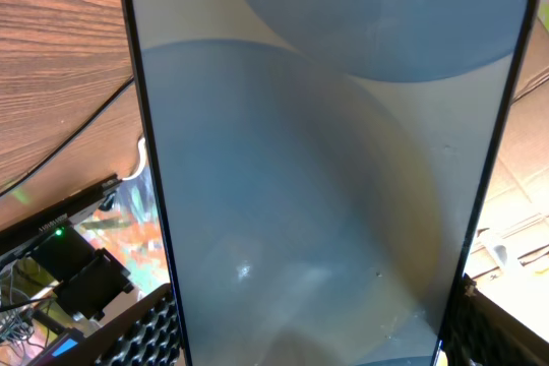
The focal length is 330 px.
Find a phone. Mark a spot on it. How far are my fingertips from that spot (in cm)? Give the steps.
Where the fingertips would meet: at (296, 300), depth ≈ 9.5 cm
Phone: at (324, 103), depth ≈ 6.6 cm
Forward = object depth - fingertip depth = 6.6 - 9.5 = -2.9 cm
Right of the fingertips ≈ 0.6 cm
Down from the fingertips ≈ -5.0 cm
Straight-line distance = sqrt(forward^2 + right^2 + down^2) = sqrt((-2.9)^2 + 0.6^2 + (-5.0)^2) = 5.8 cm
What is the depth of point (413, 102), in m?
0.066
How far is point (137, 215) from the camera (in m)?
1.157
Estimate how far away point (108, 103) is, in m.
0.345
